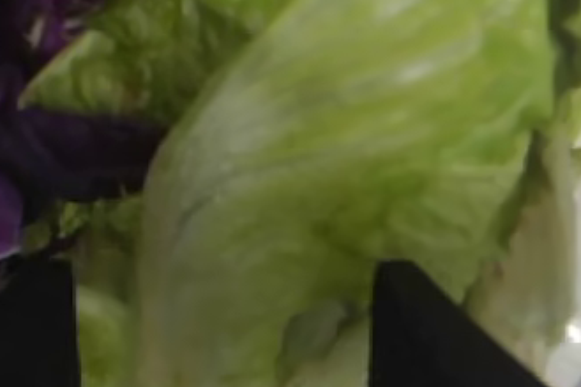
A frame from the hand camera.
The lateral move that lines the hand up with the light green lettuce at pixel (362, 152) is 0.8 inches right.
Moving straight along its axis, the tool tip reaches the level of the light green lettuce at pixel (362, 152) after 0.4 inches.
In image space, the end effector points at the light green lettuce at pixel (362, 152) after moving up.
